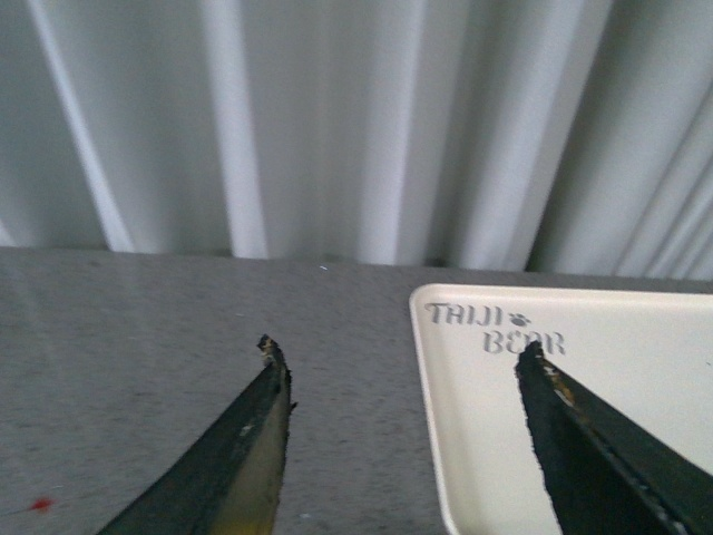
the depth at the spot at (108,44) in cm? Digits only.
38.1
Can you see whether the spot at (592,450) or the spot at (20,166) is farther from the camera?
spot at (20,166)
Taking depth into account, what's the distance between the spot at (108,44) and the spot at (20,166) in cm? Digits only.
18.8
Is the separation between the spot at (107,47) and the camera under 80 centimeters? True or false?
true
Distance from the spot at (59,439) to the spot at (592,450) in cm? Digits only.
35.3
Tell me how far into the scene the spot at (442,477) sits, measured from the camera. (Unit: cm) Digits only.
29.6
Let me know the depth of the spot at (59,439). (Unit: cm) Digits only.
30.8
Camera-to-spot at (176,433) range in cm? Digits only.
32.0
